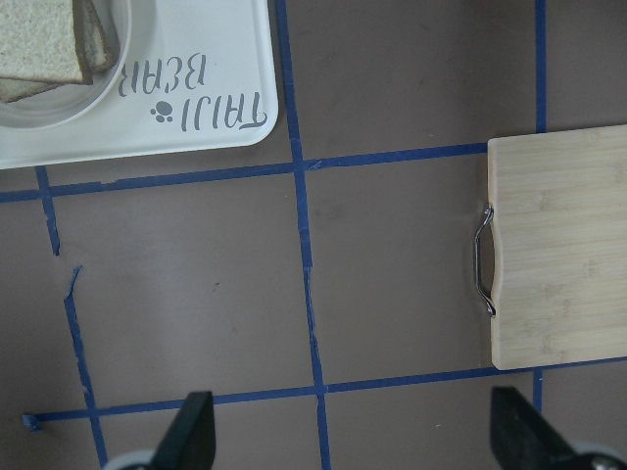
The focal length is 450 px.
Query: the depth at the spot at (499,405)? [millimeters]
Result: That's 139 millimeters.
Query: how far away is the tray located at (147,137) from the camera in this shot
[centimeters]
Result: Estimated at 42.2 centimeters.
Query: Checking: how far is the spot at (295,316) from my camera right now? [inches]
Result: Somewhere near 18.4 inches.
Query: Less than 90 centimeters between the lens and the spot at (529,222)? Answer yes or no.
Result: Yes
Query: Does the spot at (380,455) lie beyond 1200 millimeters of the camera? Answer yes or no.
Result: No
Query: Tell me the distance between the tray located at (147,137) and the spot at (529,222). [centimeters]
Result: They're about 37.3 centimeters apart.
